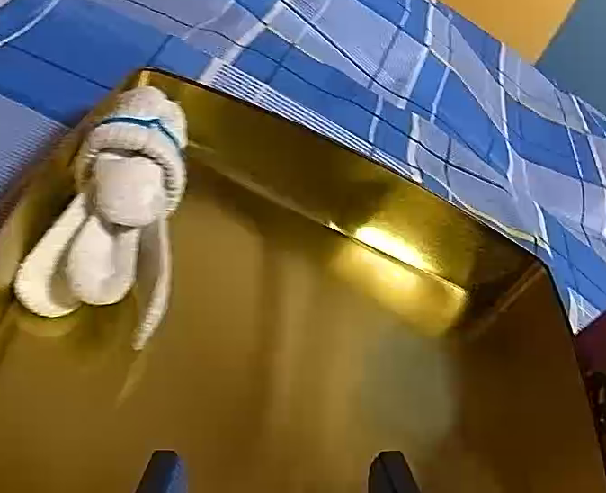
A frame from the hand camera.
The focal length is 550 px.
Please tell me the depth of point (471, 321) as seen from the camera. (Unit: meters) about 0.34 m
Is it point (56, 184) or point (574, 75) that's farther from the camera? point (574, 75)
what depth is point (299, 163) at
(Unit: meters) about 0.32 m
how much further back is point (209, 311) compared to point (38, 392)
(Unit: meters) about 0.07 m
